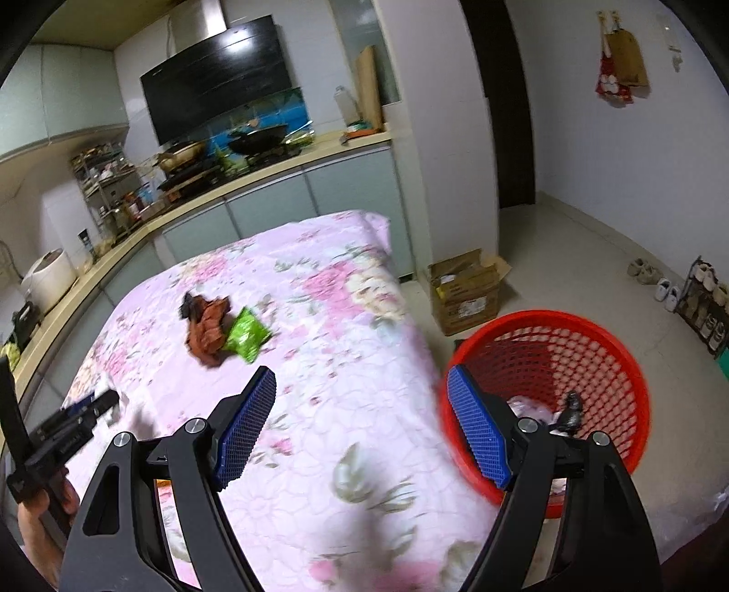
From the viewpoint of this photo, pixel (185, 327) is 0.37 m away.
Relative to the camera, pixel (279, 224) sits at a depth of 1.15 m.
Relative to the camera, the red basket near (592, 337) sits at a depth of 0.21 m.
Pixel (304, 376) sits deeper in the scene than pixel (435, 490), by 0.10 m.
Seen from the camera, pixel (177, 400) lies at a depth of 0.25 m.
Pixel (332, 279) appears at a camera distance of 0.36 m.
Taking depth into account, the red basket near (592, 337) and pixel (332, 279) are 0.32 m apart.
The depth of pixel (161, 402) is 0.25 m.
